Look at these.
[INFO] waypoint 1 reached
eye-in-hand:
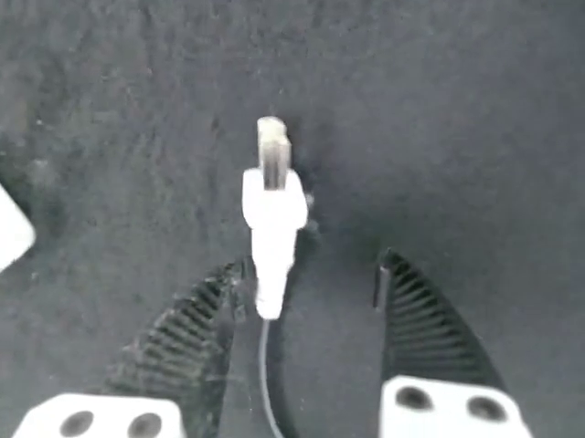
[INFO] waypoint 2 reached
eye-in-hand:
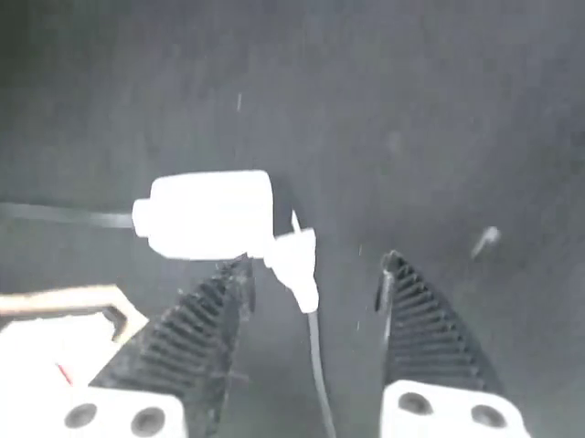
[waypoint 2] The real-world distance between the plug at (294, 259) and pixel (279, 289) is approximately 1.9 cm.
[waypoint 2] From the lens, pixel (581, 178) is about 19.0 cm away.
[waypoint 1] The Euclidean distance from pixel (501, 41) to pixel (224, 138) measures 7.4 cm.
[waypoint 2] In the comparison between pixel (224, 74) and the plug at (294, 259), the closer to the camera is pixel (224, 74).
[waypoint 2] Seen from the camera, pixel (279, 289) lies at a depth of 20.7 cm.
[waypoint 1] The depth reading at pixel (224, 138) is 11.2 cm.
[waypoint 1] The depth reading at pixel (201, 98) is 10.8 cm.
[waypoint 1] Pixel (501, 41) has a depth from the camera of 10.4 cm.
